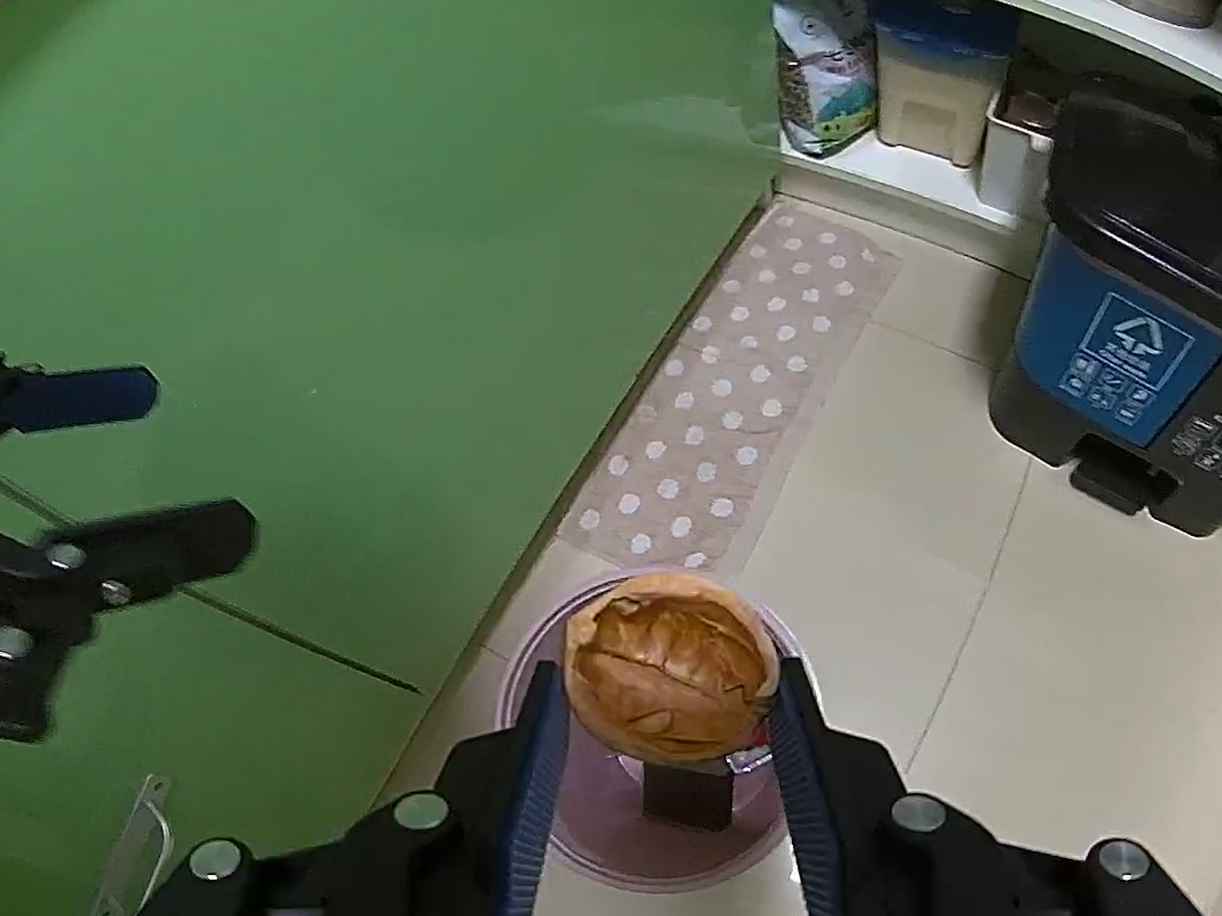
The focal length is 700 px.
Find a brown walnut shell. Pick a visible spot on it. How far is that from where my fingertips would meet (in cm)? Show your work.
Where the fingertips would meet: pixel (670, 702), depth ≈ 12.9 cm
Brown walnut shell: pixel (669, 667), depth ≈ 11.9 cm
Forward = object depth - fingertip depth = 11.9 - 12.9 = -1.0 cm
Right of the fingertips ≈ 0.0 cm
Down from the fingertips ≈ -0.9 cm
Straight-line distance = √(forward² + right² + down²) = √((-1.0)² + 0.0² + (-0.9)²) = 1.3 cm
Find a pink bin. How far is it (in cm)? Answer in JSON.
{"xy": [538, 638], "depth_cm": 46.8}
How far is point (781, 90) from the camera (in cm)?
82.2
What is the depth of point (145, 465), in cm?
29.0
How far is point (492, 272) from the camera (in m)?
0.495
